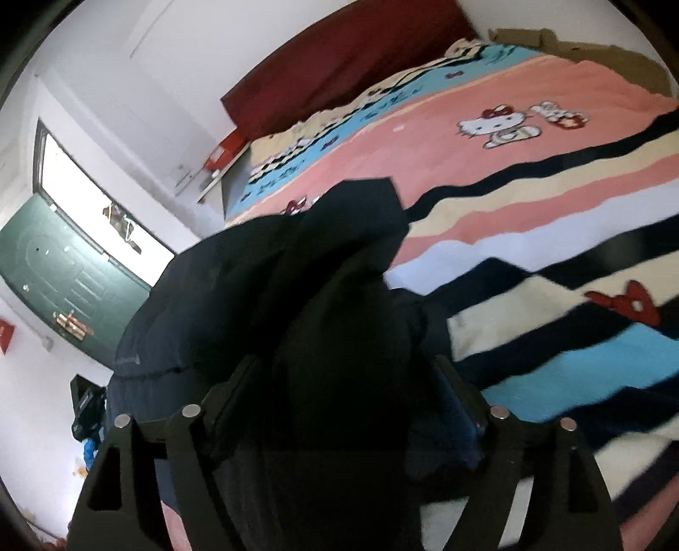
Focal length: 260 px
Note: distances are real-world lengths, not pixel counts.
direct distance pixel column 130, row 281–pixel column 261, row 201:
161.4 cm
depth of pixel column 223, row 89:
118.8 cm
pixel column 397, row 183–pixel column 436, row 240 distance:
20.2 cm
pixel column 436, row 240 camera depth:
30.5 cm
